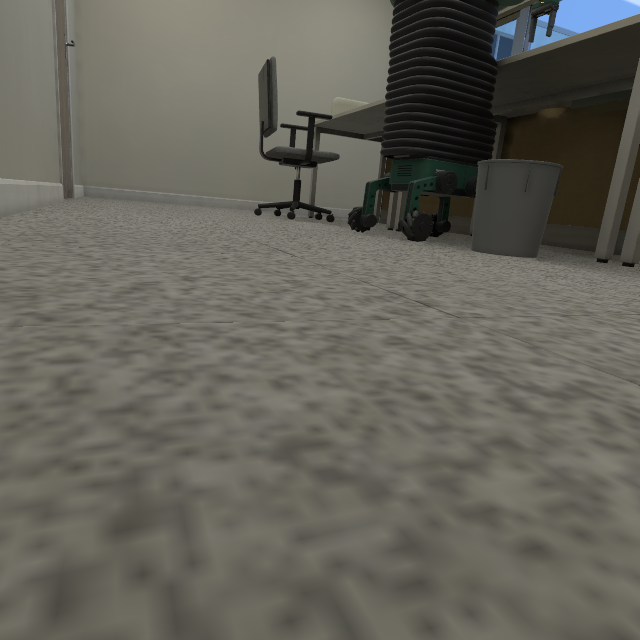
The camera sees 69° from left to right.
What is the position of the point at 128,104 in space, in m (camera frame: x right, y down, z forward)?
(-1.854, -2.086, 4.465)

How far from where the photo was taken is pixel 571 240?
8.047 ft

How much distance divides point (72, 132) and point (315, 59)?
2767 millimetres

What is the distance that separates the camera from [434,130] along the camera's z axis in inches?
72.84

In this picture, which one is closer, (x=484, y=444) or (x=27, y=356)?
(x=484, y=444)

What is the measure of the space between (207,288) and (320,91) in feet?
17.303

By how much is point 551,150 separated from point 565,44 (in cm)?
102.4

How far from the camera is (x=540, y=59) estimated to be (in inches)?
70.14

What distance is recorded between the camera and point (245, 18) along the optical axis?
4.677 meters

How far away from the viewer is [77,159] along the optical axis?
13.137ft

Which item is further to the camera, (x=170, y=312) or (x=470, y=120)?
(x=470, y=120)

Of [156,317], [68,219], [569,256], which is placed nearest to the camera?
[156,317]

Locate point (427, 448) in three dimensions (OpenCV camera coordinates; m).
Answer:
(0.049, 0.058, 0.209)

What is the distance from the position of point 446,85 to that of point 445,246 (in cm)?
65.2

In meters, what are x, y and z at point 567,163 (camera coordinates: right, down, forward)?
(1.325, -0.838, 2.468)

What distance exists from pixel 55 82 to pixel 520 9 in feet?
15.447

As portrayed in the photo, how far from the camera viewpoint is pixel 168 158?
4.723 metres

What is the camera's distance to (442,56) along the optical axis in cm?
176.0

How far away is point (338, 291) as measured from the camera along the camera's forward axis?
585 millimetres

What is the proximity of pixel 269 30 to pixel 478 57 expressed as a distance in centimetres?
373.7

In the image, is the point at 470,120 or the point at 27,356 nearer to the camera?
the point at 27,356

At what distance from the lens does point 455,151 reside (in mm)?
1922

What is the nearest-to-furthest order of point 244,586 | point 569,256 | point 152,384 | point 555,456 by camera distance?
point 244,586
point 555,456
point 152,384
point 569,256
